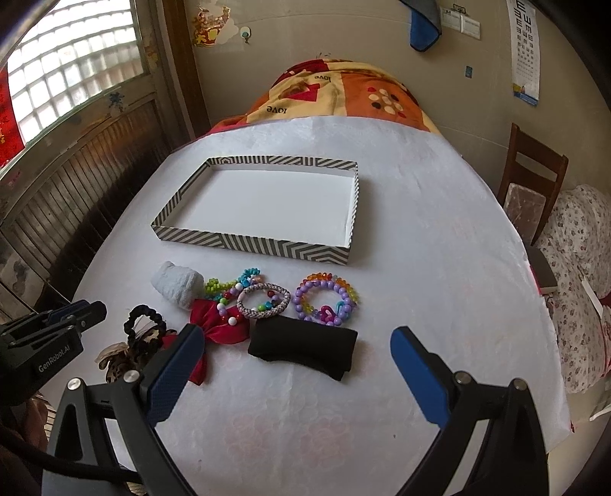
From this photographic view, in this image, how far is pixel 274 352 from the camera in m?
0.230

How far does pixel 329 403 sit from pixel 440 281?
8.60 inches

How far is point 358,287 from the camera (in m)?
0.289

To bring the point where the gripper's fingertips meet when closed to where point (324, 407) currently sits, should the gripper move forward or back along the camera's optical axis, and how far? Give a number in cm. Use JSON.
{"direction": "forward", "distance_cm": 7.6}

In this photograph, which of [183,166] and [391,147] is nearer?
[391,147]

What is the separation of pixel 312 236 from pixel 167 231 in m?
0.236

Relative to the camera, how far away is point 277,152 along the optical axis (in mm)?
480

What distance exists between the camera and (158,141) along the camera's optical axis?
630 millimetres

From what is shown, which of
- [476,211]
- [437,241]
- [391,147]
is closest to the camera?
[437,241]

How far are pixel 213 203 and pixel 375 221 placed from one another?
29.4 cm

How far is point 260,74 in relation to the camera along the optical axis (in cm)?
65.1

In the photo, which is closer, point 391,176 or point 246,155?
point 391,176

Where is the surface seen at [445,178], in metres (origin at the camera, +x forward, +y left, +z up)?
(0.422, -0.336, 0.185)

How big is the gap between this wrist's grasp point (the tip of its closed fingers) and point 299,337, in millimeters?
109

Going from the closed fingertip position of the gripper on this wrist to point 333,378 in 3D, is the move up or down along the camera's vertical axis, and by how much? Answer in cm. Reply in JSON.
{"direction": "down", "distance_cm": 8.4}

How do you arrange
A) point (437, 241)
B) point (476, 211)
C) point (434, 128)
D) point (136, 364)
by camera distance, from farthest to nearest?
point (434, 128)
point (476, 211)
point (437, 241)
point (136, 364)

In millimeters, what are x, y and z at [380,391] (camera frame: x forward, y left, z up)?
(208, -91, -139)

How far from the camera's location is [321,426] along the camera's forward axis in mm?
192

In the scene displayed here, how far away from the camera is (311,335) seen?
0.230 m

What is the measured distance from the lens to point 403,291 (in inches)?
11.01

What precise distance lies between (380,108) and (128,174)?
0.745 meters

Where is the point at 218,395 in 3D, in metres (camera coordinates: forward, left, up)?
(0.217, 0.084, -0.148)

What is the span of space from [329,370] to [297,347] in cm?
4.1

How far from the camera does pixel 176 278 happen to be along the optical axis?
266 millimetres

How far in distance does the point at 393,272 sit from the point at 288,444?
0.249 metres

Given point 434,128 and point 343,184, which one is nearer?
point 343,184

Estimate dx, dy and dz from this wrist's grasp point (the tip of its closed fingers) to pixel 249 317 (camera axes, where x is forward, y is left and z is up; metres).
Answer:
(0.115, 0.051, -0.024)
